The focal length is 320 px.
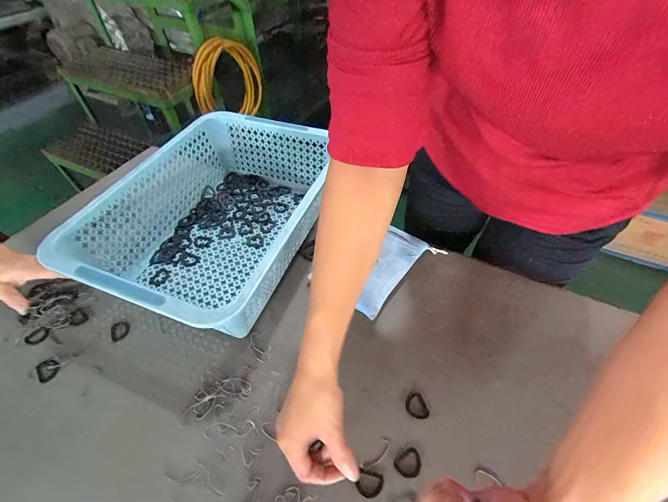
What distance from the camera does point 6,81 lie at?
196.1cm

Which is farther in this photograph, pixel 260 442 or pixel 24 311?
pixel 24 311

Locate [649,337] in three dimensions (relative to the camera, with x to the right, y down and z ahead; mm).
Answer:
(230, 63, 232)

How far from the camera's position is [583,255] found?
1.481 feet

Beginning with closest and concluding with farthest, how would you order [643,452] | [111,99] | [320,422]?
1. [643,452]
2. [320,422]
3. [111,99]

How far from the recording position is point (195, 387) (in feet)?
1.307

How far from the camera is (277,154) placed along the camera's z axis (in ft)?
2.028

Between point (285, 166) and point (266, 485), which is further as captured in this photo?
point (285, 166)

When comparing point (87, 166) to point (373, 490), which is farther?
point (87, 166)

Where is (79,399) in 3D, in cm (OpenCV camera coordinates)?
(-30.7, 17.8, 38.4)

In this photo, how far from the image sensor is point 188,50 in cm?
207.9

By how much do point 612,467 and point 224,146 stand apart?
695mm

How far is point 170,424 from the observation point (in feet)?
1.212

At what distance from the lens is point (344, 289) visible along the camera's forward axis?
0.309 meters

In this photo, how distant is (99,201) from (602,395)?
61.3cm

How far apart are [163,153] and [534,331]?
2.070 ft

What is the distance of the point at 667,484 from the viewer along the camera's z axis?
0.666 feet

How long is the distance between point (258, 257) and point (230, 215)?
0.126m

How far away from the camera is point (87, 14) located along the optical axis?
80.06 inches

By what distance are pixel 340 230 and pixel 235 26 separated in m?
1.615

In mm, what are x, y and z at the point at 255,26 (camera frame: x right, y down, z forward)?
(-377, -1080, 1540)

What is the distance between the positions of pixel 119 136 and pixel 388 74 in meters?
1.919

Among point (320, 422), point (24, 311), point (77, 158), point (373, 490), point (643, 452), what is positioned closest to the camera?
point (643, 452)
